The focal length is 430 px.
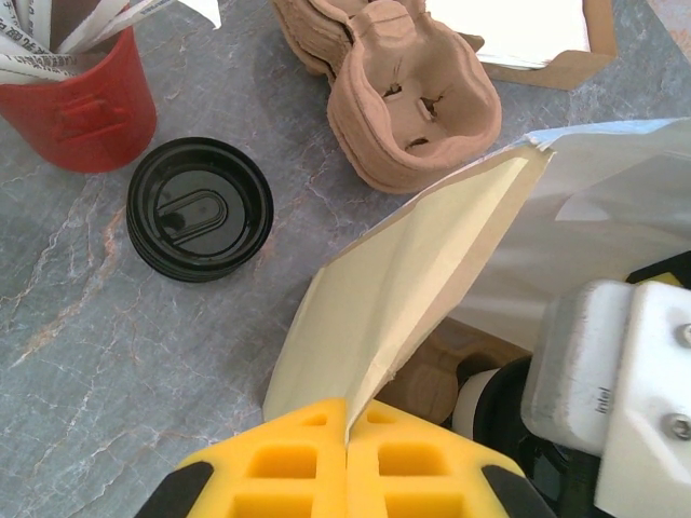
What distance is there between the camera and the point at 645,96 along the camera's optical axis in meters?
0.485

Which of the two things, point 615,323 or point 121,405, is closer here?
point 615,323

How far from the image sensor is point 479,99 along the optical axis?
0.303 meters

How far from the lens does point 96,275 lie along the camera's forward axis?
299mm

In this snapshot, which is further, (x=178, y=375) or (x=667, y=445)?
(x=178, y=375)

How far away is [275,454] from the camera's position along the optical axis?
0.071m

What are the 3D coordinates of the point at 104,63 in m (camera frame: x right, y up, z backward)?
(-0.119, 0.100, -0.212)

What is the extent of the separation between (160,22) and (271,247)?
20.7 cm

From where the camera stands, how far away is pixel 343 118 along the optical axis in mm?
299

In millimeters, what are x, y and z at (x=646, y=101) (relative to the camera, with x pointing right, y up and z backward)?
(352, 182, -484)

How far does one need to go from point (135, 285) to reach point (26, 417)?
10.6cm

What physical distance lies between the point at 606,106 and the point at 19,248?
56.7cm

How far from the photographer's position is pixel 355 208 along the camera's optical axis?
1.188 feet

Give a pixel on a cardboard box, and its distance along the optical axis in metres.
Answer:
(561, 73), 0.420 metres

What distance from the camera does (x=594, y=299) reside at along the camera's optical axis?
112mm

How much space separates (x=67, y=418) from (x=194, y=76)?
27.1 cm

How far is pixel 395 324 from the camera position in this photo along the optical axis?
8.3cm

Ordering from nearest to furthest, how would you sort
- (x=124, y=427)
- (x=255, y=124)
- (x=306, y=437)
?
(x=306, y=437) < (x=124, y=427) < (x=255, y=124)
